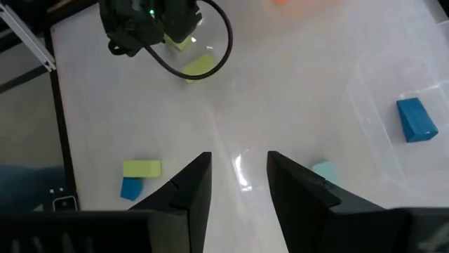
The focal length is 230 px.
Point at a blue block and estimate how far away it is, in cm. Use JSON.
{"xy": [415, 118], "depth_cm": 33.0}
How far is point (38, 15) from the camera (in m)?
0.517
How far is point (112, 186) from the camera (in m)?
0.445
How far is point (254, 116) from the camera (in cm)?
40.2
